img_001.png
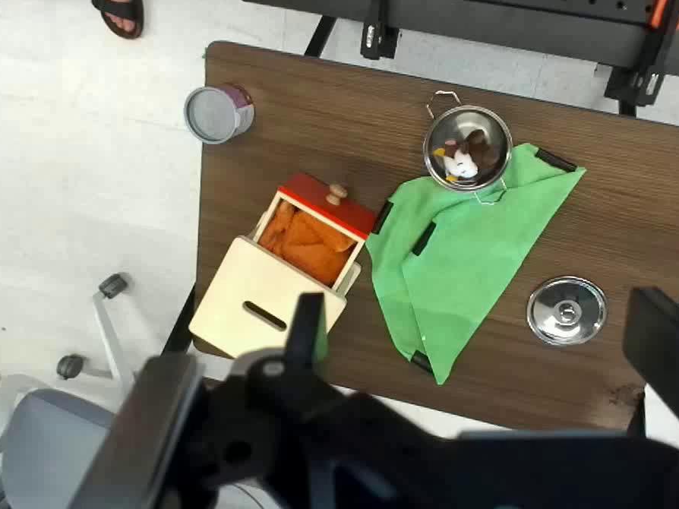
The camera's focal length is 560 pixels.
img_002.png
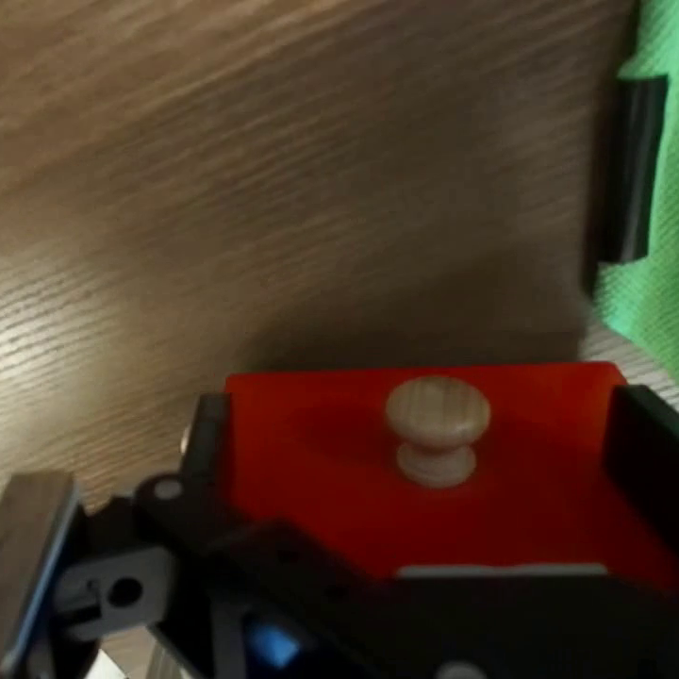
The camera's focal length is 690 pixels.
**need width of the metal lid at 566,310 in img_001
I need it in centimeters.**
Approximately 9.8 cm.

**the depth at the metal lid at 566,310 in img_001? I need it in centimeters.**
Approximately 70.5 cm.

